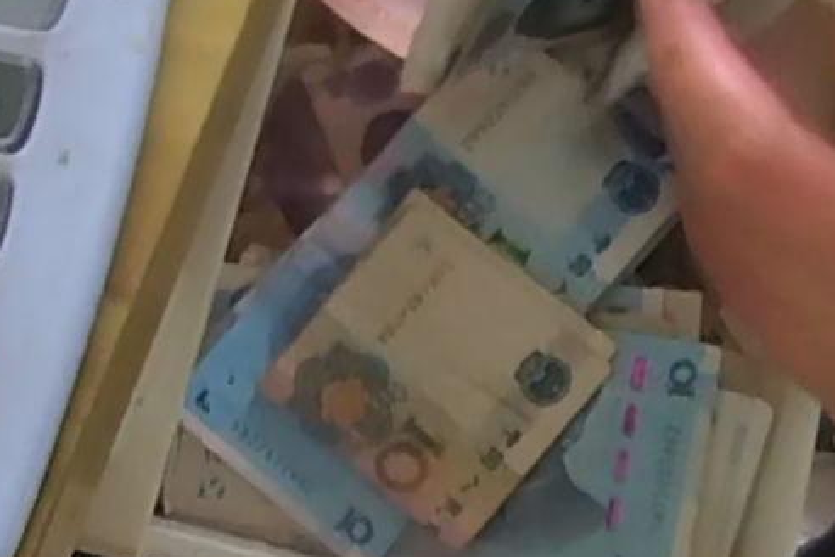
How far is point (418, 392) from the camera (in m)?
0.28
